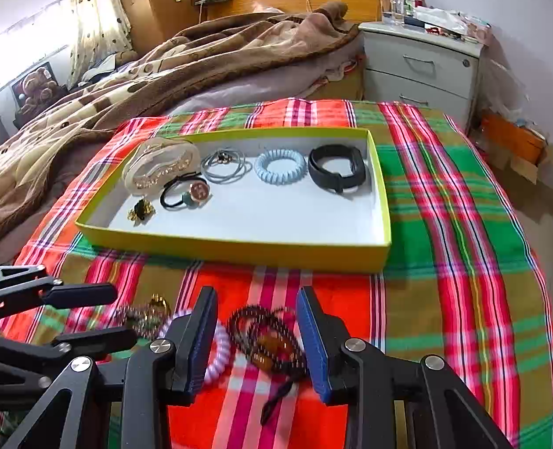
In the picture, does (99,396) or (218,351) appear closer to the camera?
(99,396)

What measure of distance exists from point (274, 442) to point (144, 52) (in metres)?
2.585

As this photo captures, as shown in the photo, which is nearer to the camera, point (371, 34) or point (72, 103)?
point (371, 34)

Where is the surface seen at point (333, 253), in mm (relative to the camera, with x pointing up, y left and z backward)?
(-18, -37, -170)

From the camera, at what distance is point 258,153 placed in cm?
29.6

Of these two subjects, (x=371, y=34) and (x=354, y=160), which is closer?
(x=354, y=160)

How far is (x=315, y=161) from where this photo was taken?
0.272m

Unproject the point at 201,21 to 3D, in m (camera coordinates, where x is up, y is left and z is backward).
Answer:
(1.564, 0.536, -1.589)

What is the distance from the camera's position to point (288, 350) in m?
0.149

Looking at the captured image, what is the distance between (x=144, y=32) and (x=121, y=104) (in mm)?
1816

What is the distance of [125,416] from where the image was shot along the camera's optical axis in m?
0.045

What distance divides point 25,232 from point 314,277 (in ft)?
1.944

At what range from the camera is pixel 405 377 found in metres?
0.066

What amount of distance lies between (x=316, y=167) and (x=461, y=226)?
0.475ft

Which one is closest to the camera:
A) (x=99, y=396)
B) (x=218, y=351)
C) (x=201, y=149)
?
(x=99, y=396)

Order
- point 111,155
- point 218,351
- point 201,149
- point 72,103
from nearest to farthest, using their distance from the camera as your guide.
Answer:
point 218,351 → point 201,149 → point 111,155 → point 72,103

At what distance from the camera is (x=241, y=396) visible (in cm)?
13.7

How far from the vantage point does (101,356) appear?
119mm

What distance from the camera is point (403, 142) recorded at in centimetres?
28.8

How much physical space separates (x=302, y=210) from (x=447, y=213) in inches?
5.29

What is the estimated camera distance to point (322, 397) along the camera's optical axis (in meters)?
0.068

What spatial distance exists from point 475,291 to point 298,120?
10.97 inches

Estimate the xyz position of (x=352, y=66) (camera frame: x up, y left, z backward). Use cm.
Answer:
(54.8, -27.4, -80.6)
